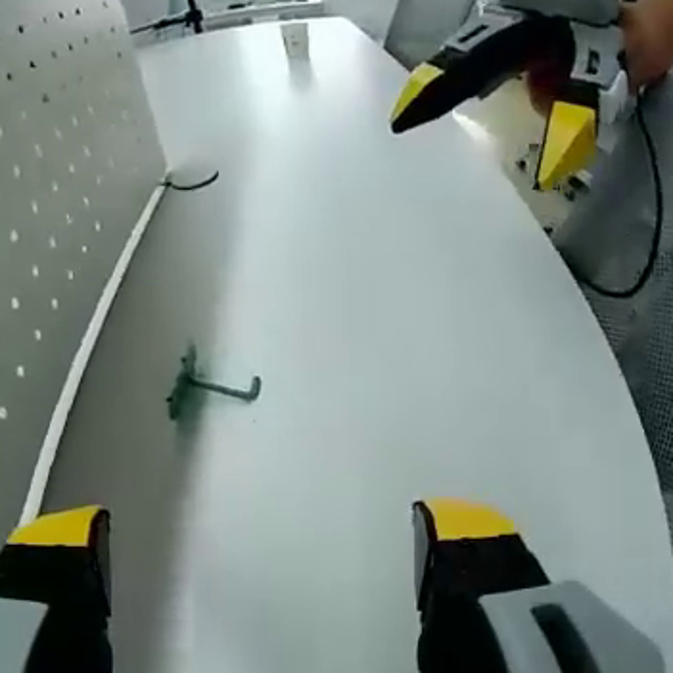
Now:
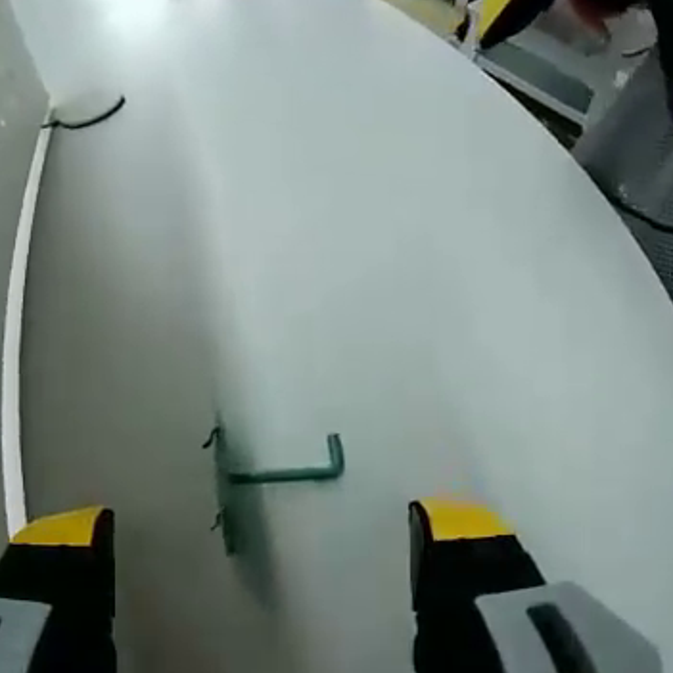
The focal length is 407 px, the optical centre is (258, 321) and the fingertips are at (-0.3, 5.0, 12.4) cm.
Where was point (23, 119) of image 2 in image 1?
[137, 170]
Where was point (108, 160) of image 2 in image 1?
[193, 215]
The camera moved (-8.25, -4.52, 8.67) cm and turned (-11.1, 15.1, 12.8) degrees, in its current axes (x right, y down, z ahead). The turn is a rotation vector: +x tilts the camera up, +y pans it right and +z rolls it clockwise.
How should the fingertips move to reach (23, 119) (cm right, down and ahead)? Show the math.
Same point in image 1: (137, 170)
Lens distortion: too large to triangulate
Estimated depth ≈ 19.4 cm
Right of the camera ≈ -14.2 cm
Down from the camera ≈ -12.2 cm
Offset = (right, down, depth) - fingertips = (-14.2, -12.2, 19.4) - (-0.3, 5.0, 12.4) = (-13.9, -17.2, 7.0) cm
Would closing now pinch that exact spot? no
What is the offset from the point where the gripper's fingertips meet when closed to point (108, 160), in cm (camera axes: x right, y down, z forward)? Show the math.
Same point in image 1: (193, 215)
Lens distortion: too large to triangulate
Estimated depth ≈ 21.3 cm
Right of the camera ≈ -8.8 cm
Down from the camera ≈ -9.4 cm
Offset = (right, down, depth) - fingertips = (-8.8, -9.4, 21.3) - (-0.3, 5.0, 12.4) = (-8.5, -14.4, 8.9) cm
Would closing now pinch that exact spot? no
